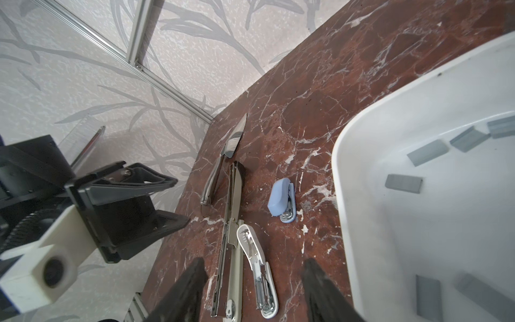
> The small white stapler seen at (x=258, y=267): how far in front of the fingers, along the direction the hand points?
0.104 meters
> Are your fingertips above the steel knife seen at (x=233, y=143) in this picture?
No
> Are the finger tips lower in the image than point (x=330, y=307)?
No
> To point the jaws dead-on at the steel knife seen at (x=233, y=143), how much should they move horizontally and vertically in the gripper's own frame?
Left 0.046 meters, down 0.104 meters
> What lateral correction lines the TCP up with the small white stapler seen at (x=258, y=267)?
Right 0.013 meters
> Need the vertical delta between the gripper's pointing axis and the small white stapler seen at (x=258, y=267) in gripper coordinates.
Down 0.151 meters
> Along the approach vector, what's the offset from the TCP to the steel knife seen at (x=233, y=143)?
0.435 meters
